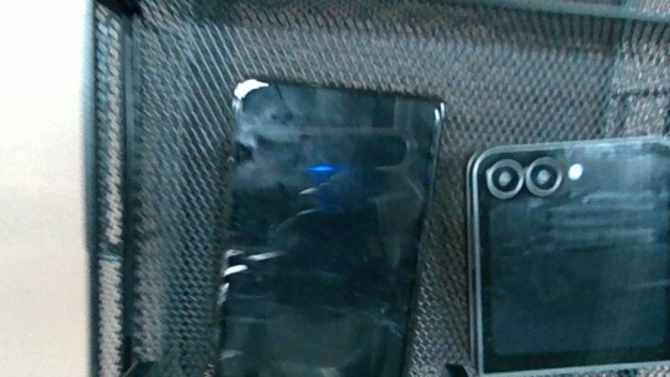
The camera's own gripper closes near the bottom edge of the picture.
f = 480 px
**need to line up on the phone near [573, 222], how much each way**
right 9.1 cm, up 5.3 cm

